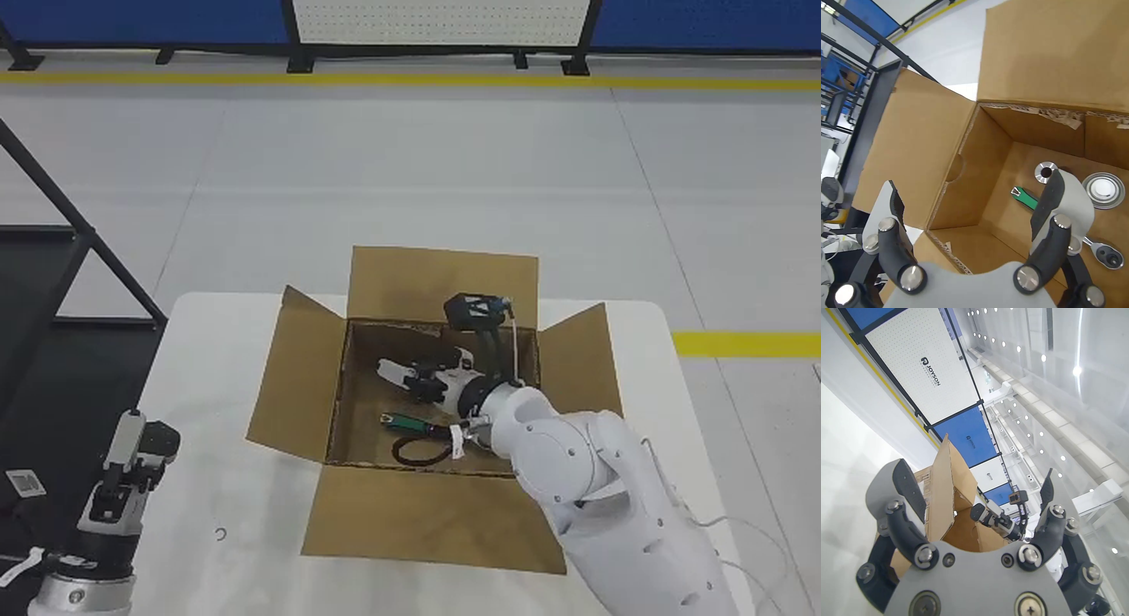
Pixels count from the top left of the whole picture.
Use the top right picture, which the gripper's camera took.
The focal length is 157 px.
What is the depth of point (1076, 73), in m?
0.154
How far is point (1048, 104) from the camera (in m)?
0.179
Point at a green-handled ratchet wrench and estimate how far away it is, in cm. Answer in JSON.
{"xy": [1027, 198], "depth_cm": 30.5}
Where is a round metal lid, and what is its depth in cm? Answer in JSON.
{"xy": [1103, 190], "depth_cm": 24.8}
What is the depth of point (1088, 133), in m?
0.193
